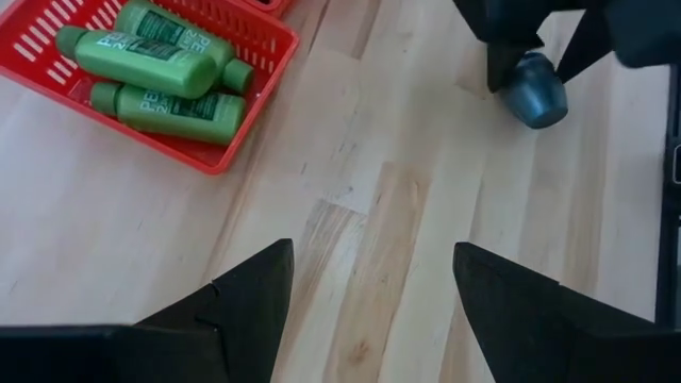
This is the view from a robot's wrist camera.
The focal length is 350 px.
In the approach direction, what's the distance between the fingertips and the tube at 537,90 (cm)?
Around 20.2 cm
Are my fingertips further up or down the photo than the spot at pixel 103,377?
Up
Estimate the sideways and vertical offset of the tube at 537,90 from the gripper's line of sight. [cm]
15.1 cm right, 4.0 cm up
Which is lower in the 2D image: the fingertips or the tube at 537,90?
The fingertips
